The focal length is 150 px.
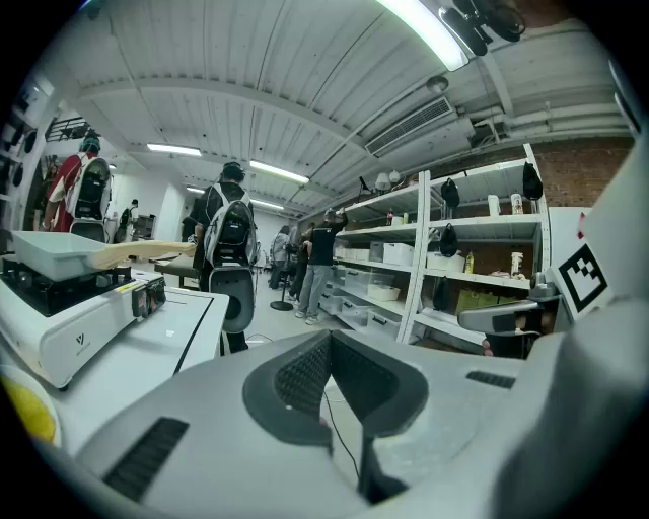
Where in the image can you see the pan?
(51, 253)

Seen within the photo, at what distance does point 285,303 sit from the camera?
102.12 inches

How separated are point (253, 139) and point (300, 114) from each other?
125.2 centimetres

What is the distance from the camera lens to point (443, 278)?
42.69 inches

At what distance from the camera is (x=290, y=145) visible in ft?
7.857

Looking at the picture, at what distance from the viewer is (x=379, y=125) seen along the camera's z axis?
1.673 m

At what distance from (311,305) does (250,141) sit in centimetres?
302.7

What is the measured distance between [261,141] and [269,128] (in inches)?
16.90

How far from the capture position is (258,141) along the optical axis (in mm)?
2291

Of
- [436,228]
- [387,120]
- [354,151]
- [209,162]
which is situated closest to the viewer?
[436,228]

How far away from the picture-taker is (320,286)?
212.6cm

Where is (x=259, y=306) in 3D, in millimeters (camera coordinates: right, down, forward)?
(-1103, 826, 2306)

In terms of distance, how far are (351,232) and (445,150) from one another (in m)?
1.744

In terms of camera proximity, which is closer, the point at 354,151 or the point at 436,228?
the point at 436,228

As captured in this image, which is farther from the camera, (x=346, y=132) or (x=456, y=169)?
(x=346, y=132)

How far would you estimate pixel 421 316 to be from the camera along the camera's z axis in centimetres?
115.6

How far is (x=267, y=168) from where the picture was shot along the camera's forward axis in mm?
2610

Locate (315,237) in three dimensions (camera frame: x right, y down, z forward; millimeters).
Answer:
(-159, -260, 2163)
